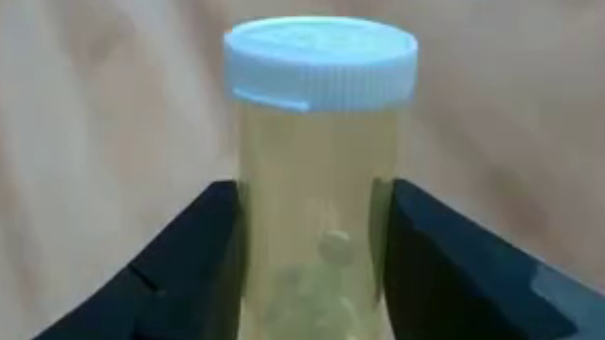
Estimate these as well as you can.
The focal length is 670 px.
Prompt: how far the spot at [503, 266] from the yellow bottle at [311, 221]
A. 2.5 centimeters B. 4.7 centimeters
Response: A

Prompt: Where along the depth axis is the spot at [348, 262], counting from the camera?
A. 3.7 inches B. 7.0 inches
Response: A

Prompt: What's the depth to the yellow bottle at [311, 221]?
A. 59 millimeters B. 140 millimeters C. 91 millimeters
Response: C

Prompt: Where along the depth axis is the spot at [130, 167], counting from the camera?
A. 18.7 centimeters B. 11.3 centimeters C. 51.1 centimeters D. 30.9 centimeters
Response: D

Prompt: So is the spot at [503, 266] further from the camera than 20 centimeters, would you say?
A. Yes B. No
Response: B

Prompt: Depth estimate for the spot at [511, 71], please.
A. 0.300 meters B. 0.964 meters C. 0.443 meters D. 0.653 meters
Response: A

